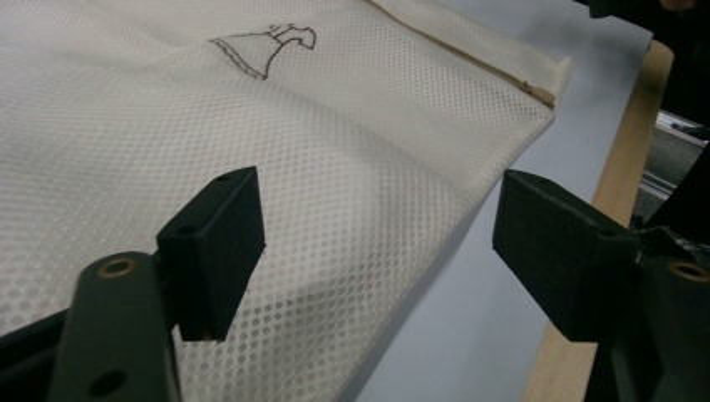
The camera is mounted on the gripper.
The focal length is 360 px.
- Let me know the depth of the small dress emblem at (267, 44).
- 26.6 cm
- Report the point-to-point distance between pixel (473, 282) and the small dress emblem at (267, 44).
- 21.6 cm
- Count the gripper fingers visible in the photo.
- Two
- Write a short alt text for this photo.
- A robot gripper hovers over a white mesh bag lying on a pale surface.
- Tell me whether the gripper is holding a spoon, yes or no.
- No, it's empty.
